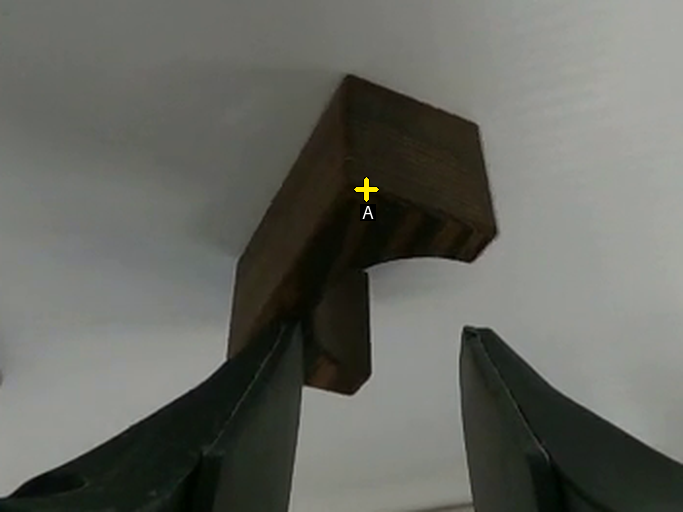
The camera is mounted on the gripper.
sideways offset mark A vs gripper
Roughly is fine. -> Left by 1 millimeter
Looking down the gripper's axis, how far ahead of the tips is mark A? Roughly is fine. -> 7 millimeters
